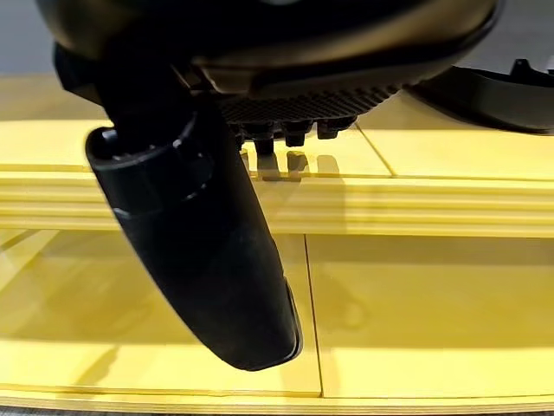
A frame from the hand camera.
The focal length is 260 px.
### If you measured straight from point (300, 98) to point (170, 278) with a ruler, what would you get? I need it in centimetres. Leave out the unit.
6

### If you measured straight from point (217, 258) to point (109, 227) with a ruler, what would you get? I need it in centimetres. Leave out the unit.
12

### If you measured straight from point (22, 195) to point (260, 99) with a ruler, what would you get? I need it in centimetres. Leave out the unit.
17

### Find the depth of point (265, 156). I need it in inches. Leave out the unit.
6

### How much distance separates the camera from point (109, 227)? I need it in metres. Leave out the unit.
0.16

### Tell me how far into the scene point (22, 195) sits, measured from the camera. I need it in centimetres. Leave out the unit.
15

